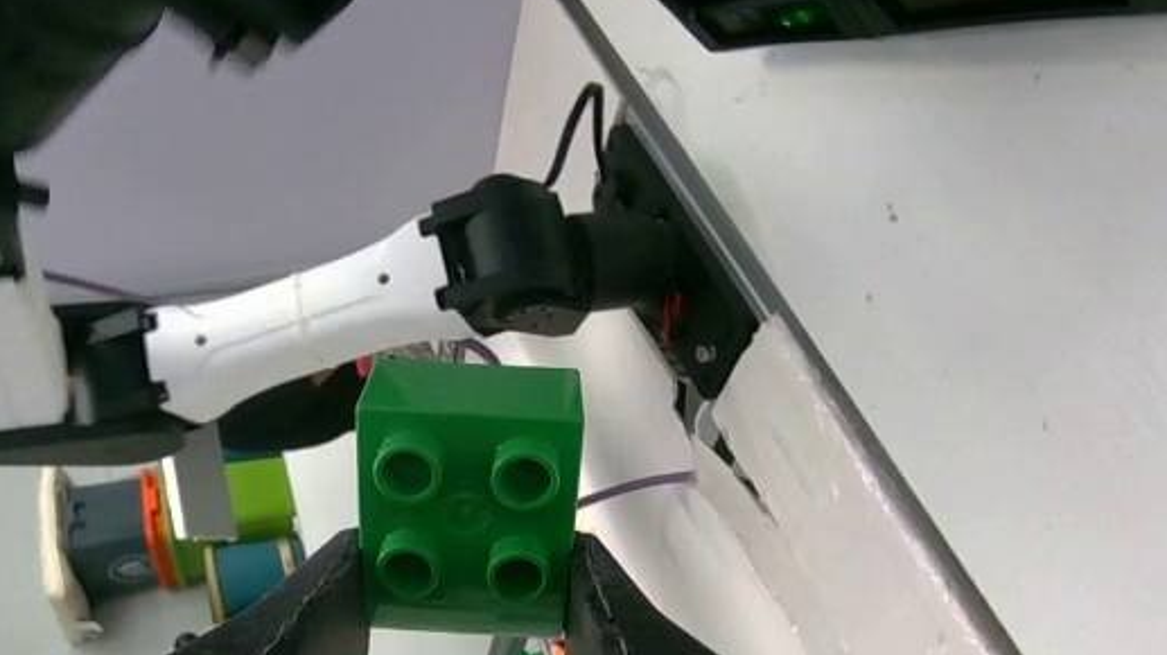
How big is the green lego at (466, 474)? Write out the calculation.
True size ~ 4.2 cm
Endpoints: (455, 632), (474, 366)
Size in pixels = sqrt((474 - 455)**2 + (632 - 366)**2) = 267 px
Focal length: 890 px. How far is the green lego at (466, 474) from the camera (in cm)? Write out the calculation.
Depth = focal length * true size / size in pixels = 890 * 4.2 / 267 = 14.0 cm
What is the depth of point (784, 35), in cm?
38.2
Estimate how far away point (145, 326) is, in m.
0.52
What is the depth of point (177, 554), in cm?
275.0
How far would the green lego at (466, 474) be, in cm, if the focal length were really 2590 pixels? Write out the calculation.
Depth = focal length * true size / size in pixels = 2590 * 4.2 / 267 = 40.7 cm
